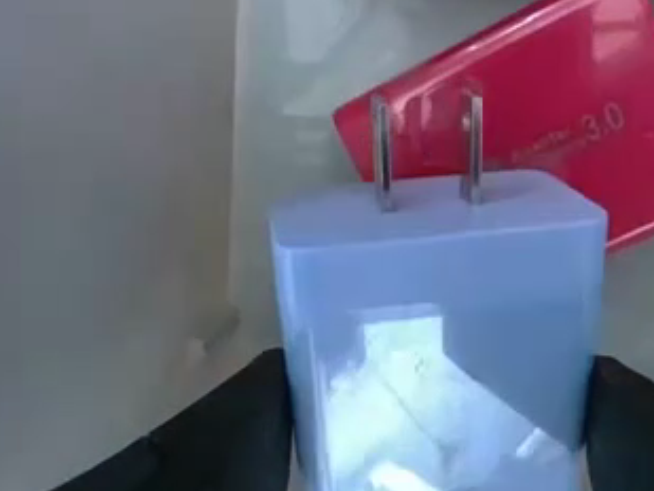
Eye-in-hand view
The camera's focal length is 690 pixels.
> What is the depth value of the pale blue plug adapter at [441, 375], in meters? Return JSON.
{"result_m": 0.093}
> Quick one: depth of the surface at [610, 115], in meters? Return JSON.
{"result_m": 0.107}
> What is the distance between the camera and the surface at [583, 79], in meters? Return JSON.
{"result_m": 0.107}
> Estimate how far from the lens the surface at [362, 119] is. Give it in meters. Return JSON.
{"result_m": 0.112}
